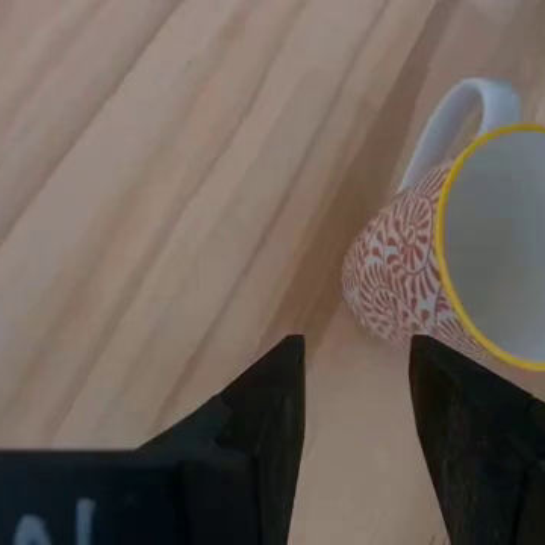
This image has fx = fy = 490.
Should the camera swing left or right to carry the handle at (x=474, y=90) away from the centre of the view? Format: JSON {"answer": "left"}
Treated as a south-up map, would the mug at (x=510, y=209) lie to the south of the handle at (x=474, y=90)? Format: JSON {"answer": "no"}
Were the mug at (x=510, y=209) exchanged with an item placed at the very middle of the picture, in which direction, left or right, would the item be carried? Format: JSON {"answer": "right"}
